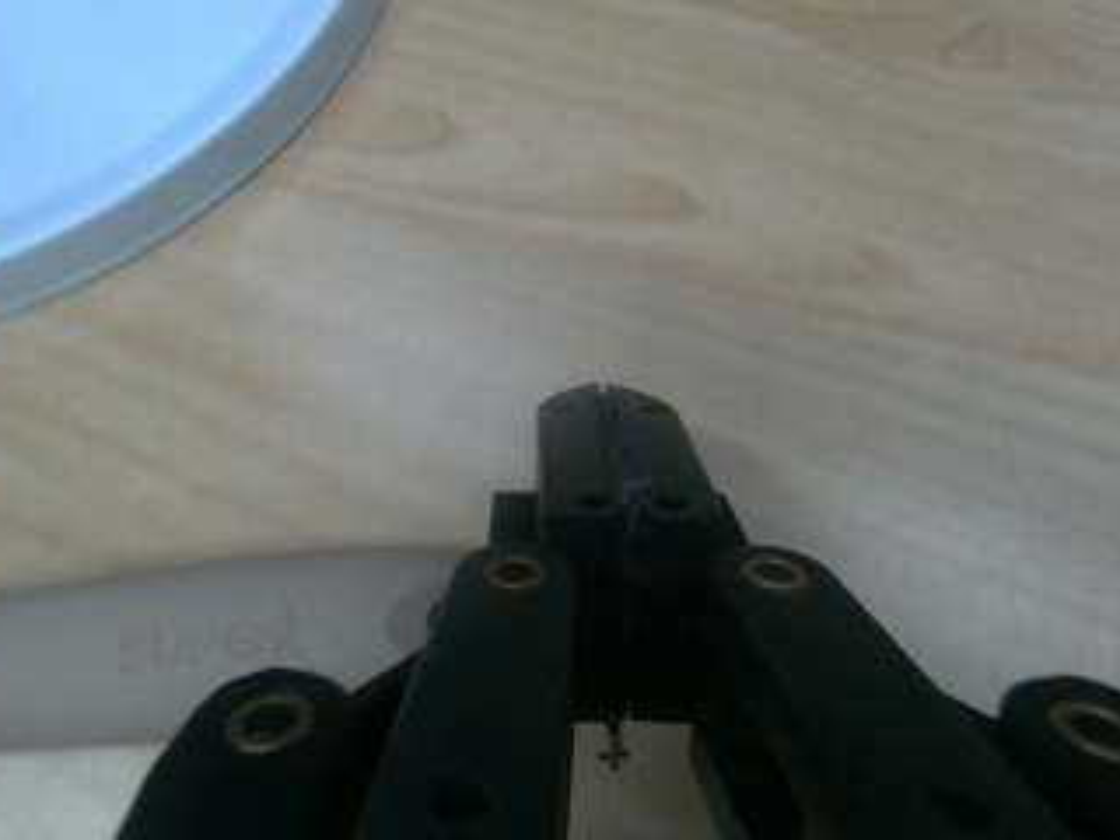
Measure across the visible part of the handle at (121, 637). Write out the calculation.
Real size: about 2.4 cm
Edge pixels: (113, 580), (136, 740)
Apparent size = sqrt((136 - 113)^2 + (740 - 580)^2) = 162 px
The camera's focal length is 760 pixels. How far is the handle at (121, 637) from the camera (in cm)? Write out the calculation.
Distance from the camera = focal length * real size / apparent size = 760 * 2.4 / 162 = 11.3 cm
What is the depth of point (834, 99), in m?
0.15
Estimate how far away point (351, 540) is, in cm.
11.9
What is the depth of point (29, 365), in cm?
13.6
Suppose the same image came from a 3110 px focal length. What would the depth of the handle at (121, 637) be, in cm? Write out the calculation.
Distance from the camera = focal length * real size / apparent size = 3110 * 2.4 / 162 = 46.1 cm
